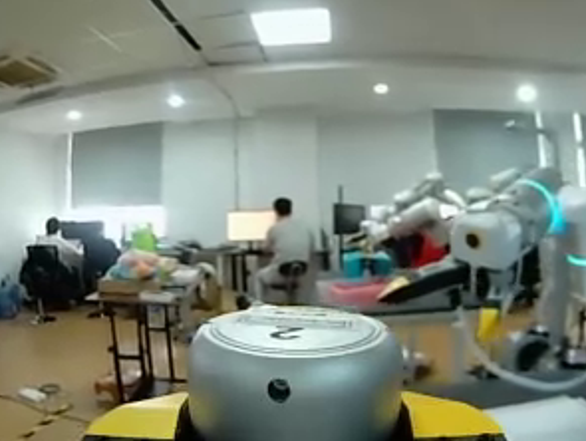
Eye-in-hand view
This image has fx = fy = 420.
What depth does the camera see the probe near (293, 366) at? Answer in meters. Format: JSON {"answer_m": 0.08}
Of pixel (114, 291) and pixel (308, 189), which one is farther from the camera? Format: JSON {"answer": "pixel (308, 189)"}
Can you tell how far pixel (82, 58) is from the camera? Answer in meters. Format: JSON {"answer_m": 3.34}
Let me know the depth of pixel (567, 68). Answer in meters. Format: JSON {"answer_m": 3.62}
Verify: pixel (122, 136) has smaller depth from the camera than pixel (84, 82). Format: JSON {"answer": false}
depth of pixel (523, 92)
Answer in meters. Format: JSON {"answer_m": 4.27}
